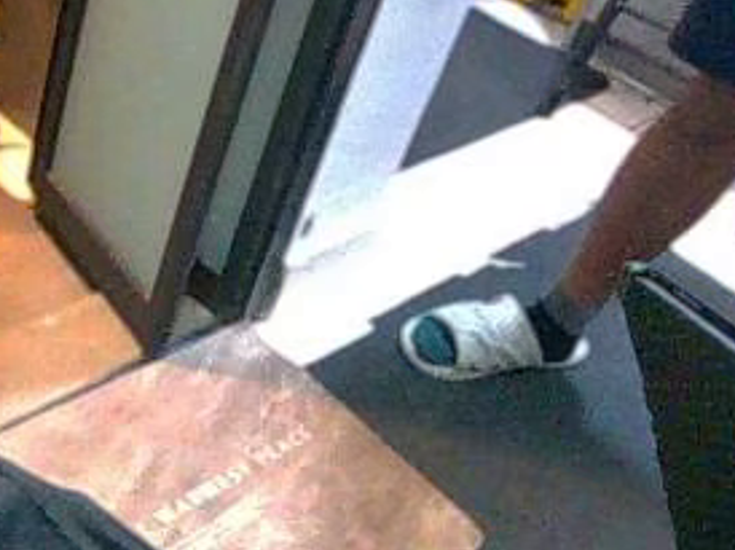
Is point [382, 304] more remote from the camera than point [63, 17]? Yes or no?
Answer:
Yes
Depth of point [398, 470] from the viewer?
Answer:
120 cm
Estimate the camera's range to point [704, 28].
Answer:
113 cm
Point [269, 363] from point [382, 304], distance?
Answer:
21 cm
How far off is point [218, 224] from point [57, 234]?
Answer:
23 cm
